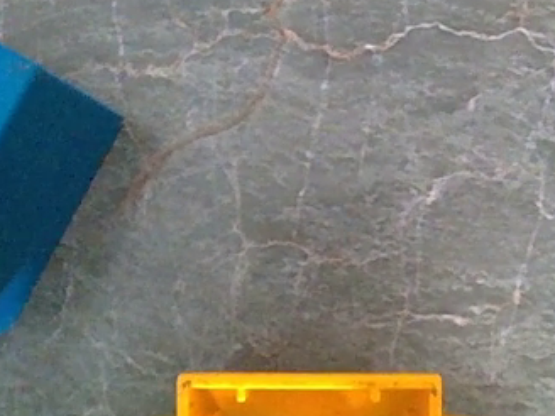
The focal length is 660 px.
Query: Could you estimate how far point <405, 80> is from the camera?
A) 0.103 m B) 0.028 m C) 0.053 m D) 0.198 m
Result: A
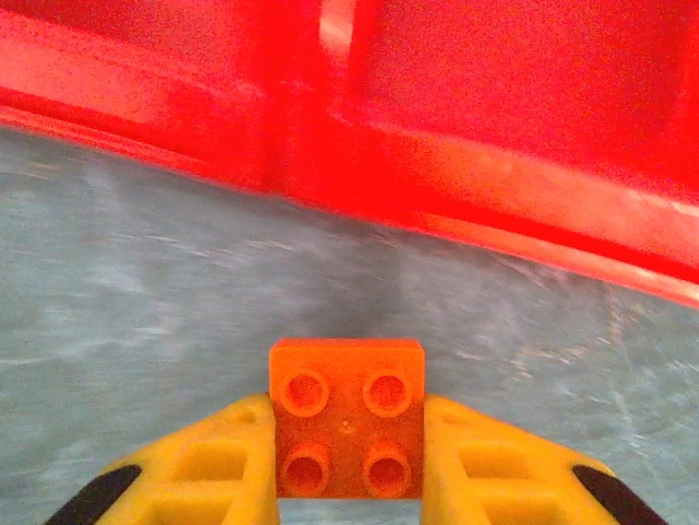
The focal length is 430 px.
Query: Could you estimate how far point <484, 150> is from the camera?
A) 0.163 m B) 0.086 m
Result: B
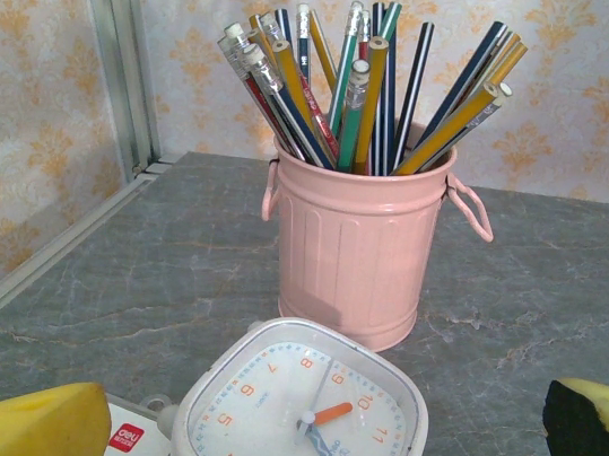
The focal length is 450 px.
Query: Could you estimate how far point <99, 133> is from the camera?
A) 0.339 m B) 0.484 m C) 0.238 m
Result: B
